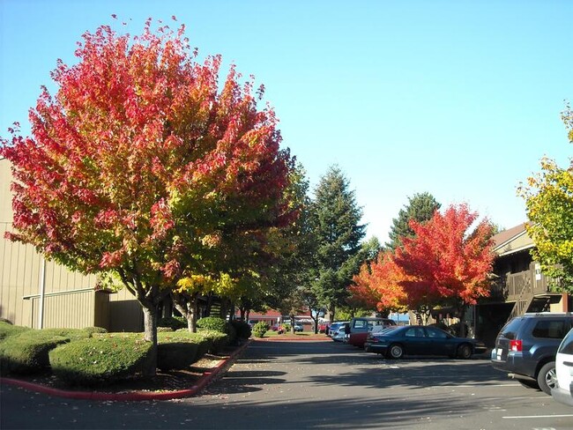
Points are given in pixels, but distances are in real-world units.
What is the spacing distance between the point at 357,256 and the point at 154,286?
5207 centimetres

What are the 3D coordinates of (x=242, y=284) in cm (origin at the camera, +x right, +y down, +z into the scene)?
(-154, 245, 2133)

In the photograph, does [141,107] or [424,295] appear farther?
[424,295]

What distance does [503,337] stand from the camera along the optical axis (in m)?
14.6

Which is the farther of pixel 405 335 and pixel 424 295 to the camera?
pixel 424 295

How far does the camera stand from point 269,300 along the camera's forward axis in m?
52.2

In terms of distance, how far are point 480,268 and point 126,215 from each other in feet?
70.1

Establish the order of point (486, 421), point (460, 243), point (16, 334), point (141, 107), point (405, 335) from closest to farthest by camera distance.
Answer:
point (486, 421)
point (141, 107)
point (16, 334)
point (405, 335)
point (460, 243)

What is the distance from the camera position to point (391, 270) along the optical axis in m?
37.5

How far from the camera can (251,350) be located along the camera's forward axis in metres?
31.7

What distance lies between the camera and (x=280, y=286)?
131 ft

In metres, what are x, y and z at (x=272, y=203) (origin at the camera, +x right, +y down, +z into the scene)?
(-0.33, -0.26, 14.37)

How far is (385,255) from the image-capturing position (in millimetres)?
52219

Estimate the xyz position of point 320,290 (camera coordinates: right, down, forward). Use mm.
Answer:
(3610, 8016, 64125)

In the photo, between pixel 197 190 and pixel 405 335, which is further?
pixel 405 335

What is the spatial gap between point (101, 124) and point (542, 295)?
21966 mm

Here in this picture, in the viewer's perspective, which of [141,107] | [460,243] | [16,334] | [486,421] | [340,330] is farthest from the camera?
[340,330]

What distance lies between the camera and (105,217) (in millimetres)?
11719

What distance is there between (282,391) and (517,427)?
5.49 metres

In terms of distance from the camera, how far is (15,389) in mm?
11977

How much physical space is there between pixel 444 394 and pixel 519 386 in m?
2.70

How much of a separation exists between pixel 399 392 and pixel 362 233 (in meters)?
54.2

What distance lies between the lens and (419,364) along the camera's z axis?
2216 centimetres
